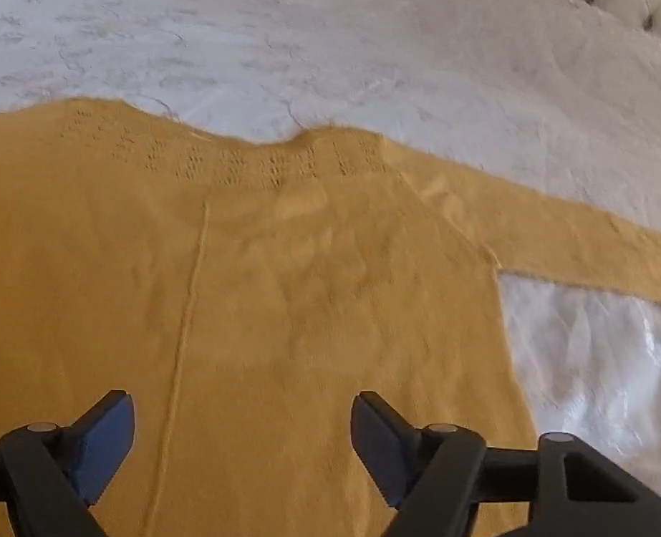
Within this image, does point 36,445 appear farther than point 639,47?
No

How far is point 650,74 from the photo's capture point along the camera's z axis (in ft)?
2.397

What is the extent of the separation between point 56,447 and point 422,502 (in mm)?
67

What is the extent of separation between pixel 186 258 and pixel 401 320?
0.411 feet

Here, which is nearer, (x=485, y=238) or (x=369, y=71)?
(x=485, y=238)

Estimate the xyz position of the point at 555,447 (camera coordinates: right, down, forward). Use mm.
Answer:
(42, 31, 87)

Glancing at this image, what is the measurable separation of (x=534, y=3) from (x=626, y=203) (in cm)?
58.1

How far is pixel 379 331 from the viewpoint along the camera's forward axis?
275 millimetres

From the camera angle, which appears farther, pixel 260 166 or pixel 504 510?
pixel 260 166

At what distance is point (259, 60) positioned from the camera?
57.1cm

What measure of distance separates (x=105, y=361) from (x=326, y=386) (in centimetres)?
10.3

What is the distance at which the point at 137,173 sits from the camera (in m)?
0.355

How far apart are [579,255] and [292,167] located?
231mm

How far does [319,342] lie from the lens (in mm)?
262

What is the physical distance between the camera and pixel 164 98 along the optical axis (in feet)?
1.462

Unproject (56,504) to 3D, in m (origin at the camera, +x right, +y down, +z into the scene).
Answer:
(-0.037, 0.033, 0.062)

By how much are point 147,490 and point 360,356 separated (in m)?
0.120

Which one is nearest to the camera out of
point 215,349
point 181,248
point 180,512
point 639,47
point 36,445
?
point 36,445

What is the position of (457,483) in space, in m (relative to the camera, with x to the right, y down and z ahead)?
(0.020, 0.033, 0.076)

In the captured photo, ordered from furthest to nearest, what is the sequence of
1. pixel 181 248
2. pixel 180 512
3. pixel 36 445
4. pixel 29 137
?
pixel 29 137 → pixel 181 248 → pixel 180 512 → pixel 36 445

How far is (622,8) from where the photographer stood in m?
0.947

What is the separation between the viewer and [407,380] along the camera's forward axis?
25.3 centimetres

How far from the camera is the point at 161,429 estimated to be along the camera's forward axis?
0.681 ft
